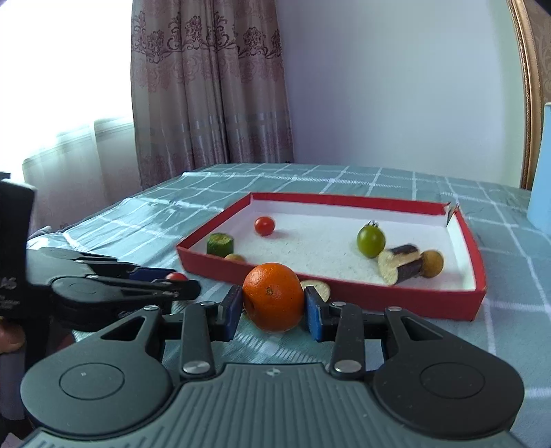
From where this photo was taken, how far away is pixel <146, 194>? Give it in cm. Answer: The depth is 62.7cm.
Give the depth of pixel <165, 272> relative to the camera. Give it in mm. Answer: Somewhere near 227mm.
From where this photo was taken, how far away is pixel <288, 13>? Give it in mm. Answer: Depth: 1061mm.
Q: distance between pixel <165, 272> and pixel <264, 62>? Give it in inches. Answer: approx 53.7in
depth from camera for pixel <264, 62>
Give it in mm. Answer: 1200mm or so.
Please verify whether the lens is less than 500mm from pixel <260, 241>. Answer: yes
